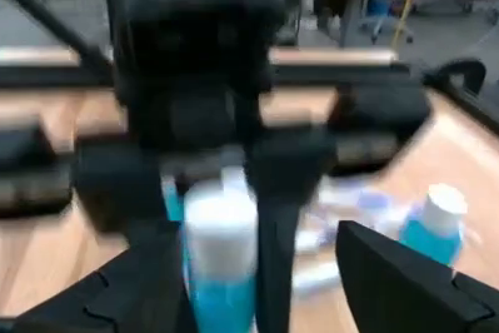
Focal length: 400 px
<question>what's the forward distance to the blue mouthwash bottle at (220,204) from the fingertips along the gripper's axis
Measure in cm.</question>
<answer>0.9 cm.</answer>
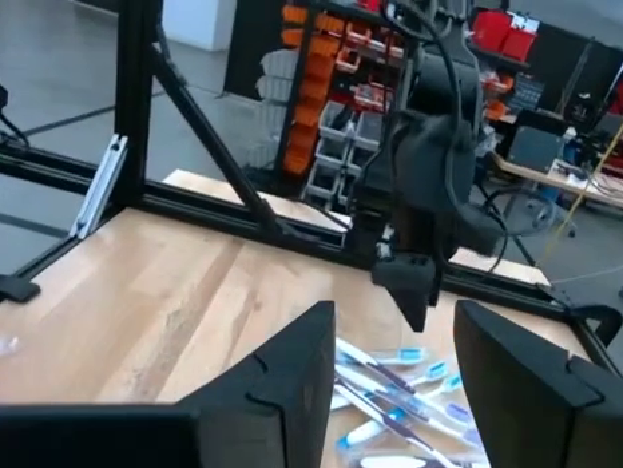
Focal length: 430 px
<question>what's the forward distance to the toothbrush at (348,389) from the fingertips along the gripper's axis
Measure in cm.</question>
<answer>26.3 cm.</answer>
